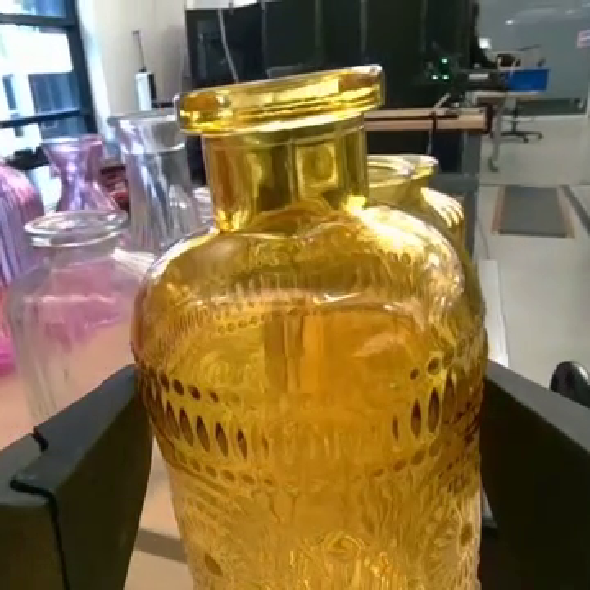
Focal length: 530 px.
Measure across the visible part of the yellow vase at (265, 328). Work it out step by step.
Physical size: about 5.5 cm
Edges: (133, 328), (482, 328)
Size in the image = 482 - 133 = 349 px
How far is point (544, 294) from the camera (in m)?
2.67
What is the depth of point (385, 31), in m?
3.38
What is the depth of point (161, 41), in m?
4.82
